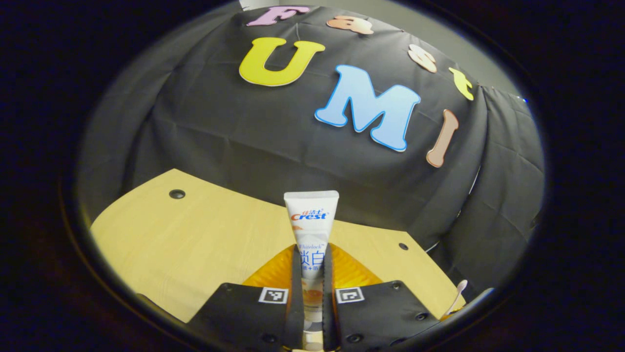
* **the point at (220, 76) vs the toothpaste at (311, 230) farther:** The point at (220, 76)
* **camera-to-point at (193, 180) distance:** 19.5in
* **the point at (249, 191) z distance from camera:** 22.8in
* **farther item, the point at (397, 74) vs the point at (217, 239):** The point at (397, 74)
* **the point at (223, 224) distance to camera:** 14.6in
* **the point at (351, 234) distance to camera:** 22.2in
